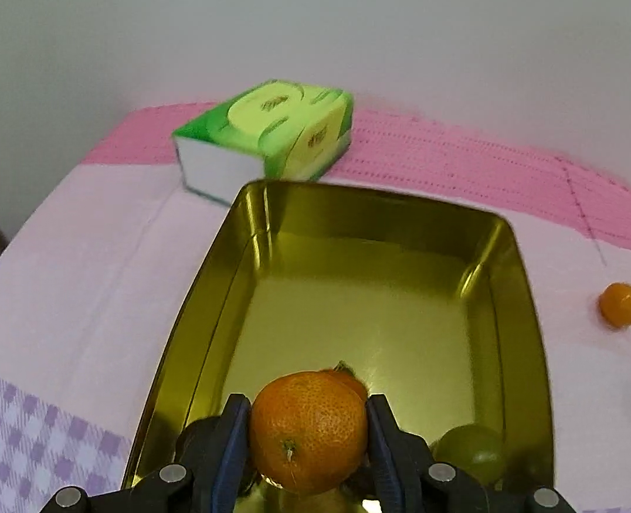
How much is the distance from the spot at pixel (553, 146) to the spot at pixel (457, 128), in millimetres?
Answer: Approximately 130 mm
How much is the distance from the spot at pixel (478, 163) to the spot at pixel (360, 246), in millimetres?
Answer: Approximately 191 mm
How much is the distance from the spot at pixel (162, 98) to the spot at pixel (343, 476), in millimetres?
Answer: Approximately 504 mm
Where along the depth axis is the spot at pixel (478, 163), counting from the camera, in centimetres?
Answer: Approximately 34.5 cm
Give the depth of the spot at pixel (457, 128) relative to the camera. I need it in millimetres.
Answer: Approximately 392 mm
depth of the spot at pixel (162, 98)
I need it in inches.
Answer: Approximately 17.4 in
